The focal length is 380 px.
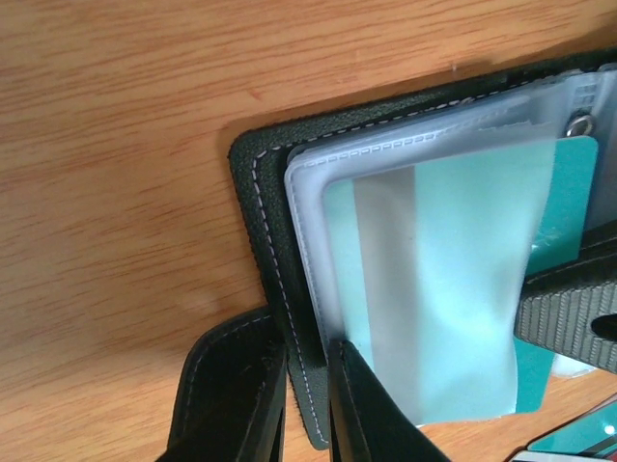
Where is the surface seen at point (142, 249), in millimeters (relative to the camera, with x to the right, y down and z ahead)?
(-33, 4, 74)

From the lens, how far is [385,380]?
0.104 meters

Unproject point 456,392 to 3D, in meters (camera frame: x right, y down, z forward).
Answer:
(0.043, 0.047, 0.110)

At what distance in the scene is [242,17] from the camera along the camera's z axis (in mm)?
60

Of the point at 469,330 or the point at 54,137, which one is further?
the point at 469,330

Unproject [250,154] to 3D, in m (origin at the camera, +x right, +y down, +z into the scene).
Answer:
(-0.011, -0.014, 0.070)

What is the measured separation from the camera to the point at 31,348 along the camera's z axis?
0.255 feet

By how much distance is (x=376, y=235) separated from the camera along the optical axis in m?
0.081

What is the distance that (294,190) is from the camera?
73 mm

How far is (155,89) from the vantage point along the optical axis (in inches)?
2.43

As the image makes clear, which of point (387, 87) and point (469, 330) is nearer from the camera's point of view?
point (387, 87)

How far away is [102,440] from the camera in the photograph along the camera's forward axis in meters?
0.096

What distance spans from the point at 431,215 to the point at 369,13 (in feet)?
0.132

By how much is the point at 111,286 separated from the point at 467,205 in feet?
0.245

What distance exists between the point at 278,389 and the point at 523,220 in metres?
0.063

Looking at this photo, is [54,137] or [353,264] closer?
[54,137]

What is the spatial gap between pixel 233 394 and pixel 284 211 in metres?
0.035

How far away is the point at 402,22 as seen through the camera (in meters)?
0.068

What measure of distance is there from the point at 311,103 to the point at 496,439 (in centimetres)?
16.7

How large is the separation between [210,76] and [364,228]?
4.2cm

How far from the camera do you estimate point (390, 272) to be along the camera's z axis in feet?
0.281
